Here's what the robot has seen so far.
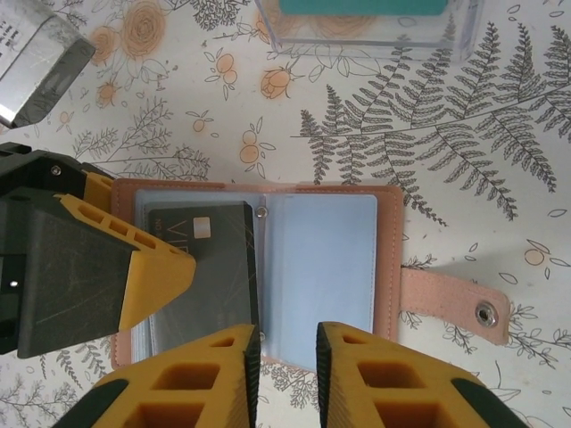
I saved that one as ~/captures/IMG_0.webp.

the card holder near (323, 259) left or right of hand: Right
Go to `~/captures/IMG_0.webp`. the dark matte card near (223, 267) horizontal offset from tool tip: Left by 35 millimeters
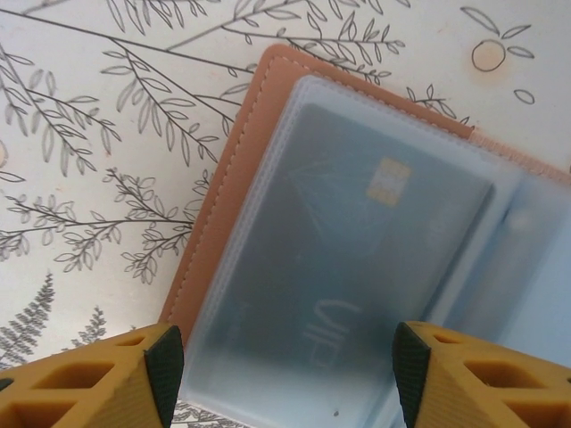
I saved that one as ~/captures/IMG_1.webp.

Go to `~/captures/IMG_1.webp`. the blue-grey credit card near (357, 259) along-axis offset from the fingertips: 10 millimeters
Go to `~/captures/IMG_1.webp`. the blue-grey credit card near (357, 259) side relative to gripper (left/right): Right
